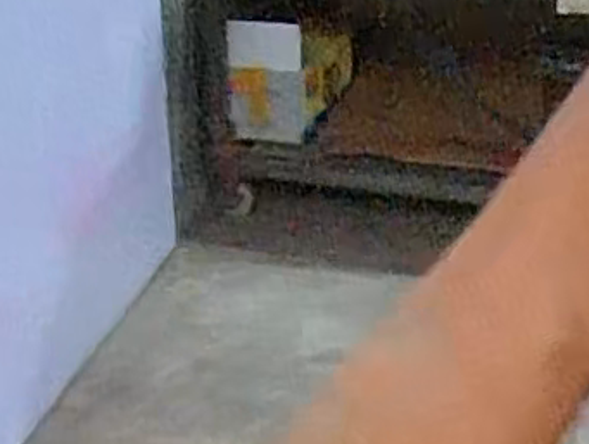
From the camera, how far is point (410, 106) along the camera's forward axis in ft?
8.365

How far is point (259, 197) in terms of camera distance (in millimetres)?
2692

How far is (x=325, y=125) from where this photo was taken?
2528 millimetres

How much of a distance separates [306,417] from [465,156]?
929 mm

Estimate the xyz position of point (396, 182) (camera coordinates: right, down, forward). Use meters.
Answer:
(0.265, -0.104, 2.639)

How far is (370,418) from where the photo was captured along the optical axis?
6.628 ft

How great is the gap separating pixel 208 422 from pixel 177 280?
1.260 feet

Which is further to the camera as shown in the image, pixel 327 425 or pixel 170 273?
pixel 170 273

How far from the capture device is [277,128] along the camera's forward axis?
8.264ft

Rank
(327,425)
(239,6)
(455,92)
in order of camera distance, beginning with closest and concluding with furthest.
(327,425), (239,6), (455,92)

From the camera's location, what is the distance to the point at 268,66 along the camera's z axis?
2461 millimetres

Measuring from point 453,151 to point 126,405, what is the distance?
1.074m

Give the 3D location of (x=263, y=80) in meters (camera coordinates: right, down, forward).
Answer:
(-0.075, -0.347, 2.478)

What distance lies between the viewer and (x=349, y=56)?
2485 mm

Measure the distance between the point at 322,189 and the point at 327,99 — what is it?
276 mm

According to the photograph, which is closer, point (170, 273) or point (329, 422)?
point (329, 422)

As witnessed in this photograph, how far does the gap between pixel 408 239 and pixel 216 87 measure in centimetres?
67.9

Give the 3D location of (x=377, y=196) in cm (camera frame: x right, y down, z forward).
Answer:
(21.4, -6.8, 262.7)

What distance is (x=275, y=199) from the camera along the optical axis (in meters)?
2.740

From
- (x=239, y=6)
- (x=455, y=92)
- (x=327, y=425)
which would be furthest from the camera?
(x=455, y=92)

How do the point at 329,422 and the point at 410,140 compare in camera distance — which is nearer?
the point at 329,422

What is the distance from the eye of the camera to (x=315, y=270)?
2397 mm

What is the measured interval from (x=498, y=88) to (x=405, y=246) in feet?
1.808
